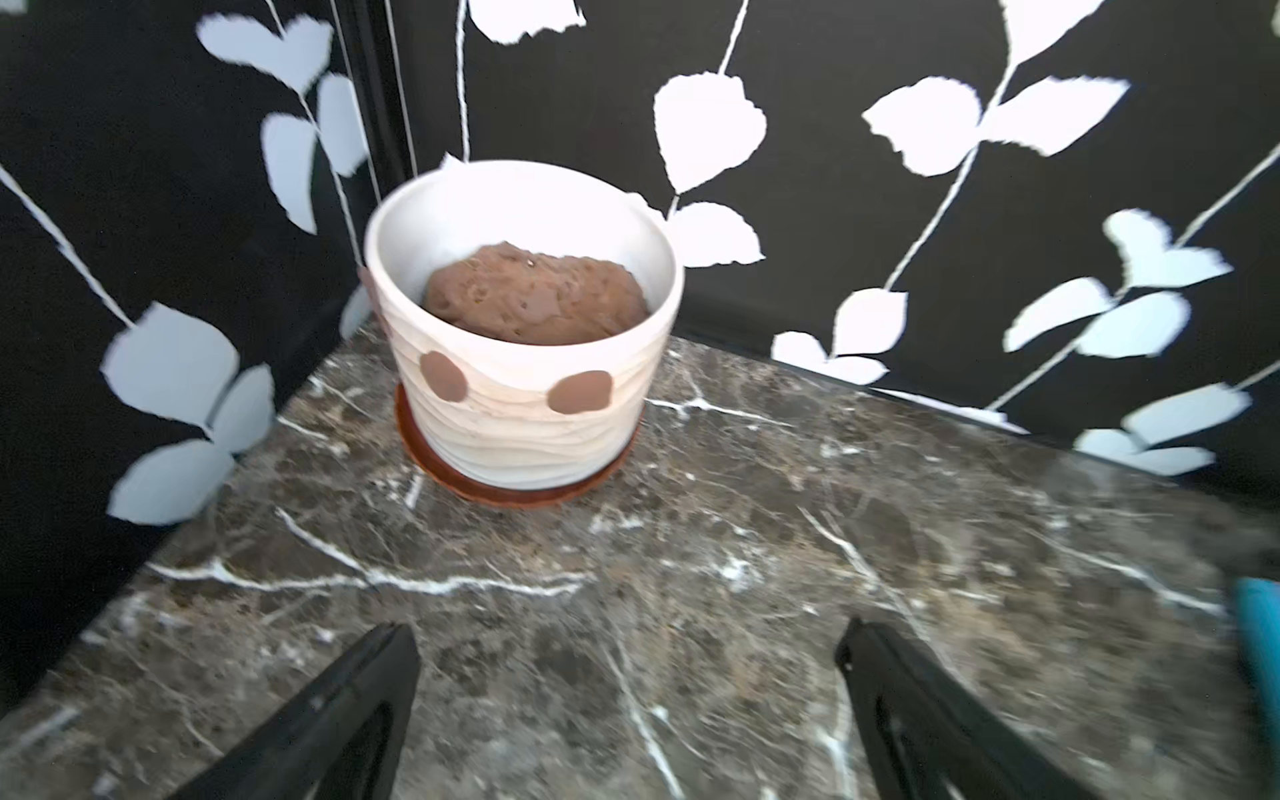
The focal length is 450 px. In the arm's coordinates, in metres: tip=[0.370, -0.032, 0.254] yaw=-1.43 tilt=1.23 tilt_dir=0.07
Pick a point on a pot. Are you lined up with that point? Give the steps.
Pot: at (519, 429)
Where the gripper would land if it went straight down: (551, 767)
Error right in the image ≈ -0.044 m
Error up in the image ≈ 0.146 m
Image right, in the arm's axes = (cos(yaw), sin(yaw)) = (cos(-1.43), sin(-1.43)) = (0.140, -0.990)
Image up, in the arm's axes = (-sin(yaw), cos(yaw)) = (0.990, 0.140)
Move = error right · image right + error up · image up = -0.044 · (0.140, -0.990) + 0.146 · (0.990, 0.140) = (0.138, 0.064) m
Target = tip + move = (0.370, -0.032) + (0.138, 0.064) = (0.508, 0.032) m
Length of the move = √(0.138² + 0.064²) = 0.152 m
Lined up (within 0.02 m)? 0.152 ≥ 0.02, so no
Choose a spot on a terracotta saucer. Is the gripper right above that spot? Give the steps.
Terracotta saucer: at (509, 497)
Where the gripper would land if it went straight down: (551, 767)
Error right in the image ≈ -0.051 m
Error up in the image ≈ 0.149 m
Image right, in the arm's axes = (cos(yaw), sin(yaw)) = (cos(-1.43), sin(-1.43)) = (0.140, -0.990)
Image up, in the arm's axes = (-sin(yaw), cos(yaw)) = (0.990, 0.140)
Move = error right · image right + error up · image up = -0.051 · (0.140, -0.990) + 0.149 · (0.990, 0.140) = (0.140, 0.071) m
Target = tip + move = (0.370, -0.032) + (0.140, 0.071) = (0.510, 0.039) m
Length of the move = √(0.140² + 0.071²) = 0.157 m
Lined up (within 0.02 m)? 0.157 ≥ 0.02, so no
